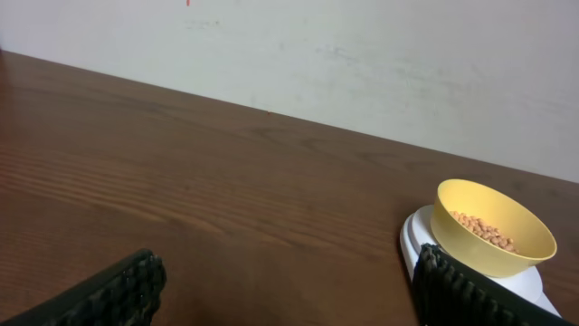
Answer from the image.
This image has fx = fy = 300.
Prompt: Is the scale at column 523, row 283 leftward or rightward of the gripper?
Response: right

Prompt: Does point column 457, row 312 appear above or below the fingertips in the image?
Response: below

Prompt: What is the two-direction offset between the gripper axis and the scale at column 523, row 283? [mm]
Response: 235 to the right, 168 down

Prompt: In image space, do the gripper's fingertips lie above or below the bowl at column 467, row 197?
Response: below

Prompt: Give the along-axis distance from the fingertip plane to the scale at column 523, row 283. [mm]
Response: 142

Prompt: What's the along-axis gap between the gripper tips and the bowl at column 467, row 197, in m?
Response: 0.233

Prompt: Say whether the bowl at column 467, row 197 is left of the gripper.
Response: no

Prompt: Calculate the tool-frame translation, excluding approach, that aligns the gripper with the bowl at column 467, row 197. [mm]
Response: 215 to the right, 123 down

